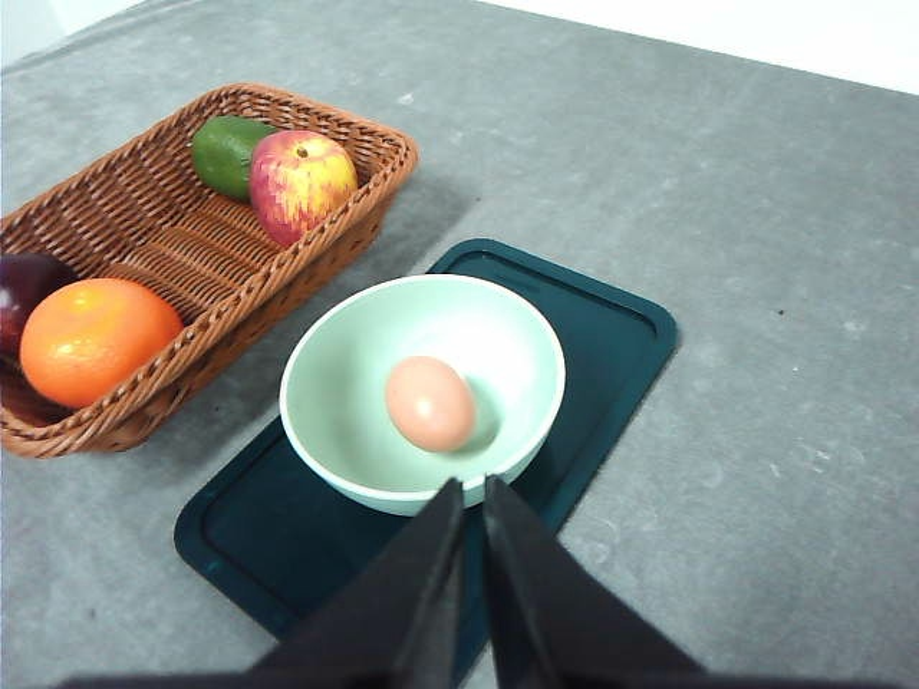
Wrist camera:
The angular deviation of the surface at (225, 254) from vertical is 88°.
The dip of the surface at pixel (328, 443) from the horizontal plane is 66°.
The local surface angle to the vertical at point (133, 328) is 52°.
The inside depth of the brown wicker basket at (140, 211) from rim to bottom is 0.06 m.
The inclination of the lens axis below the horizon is 49°.
